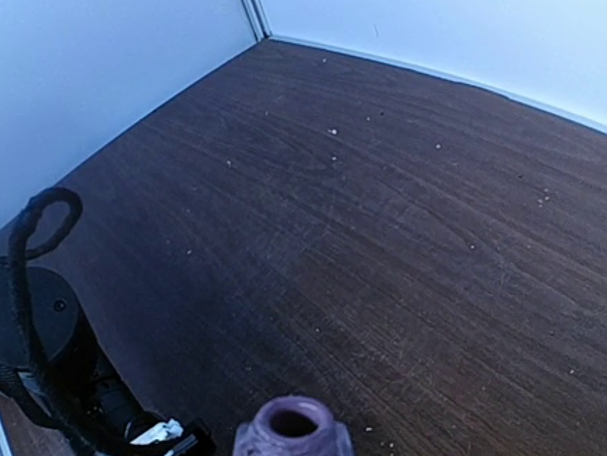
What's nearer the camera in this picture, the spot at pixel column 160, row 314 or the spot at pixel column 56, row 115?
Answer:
the spot at pixel column 160, row 314
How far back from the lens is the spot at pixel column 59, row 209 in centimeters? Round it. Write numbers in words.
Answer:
sixty-seven centimetres
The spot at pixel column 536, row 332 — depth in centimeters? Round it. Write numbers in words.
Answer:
thirty-four centimetres
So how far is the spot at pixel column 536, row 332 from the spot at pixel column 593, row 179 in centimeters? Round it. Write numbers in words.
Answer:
twenty centimetres
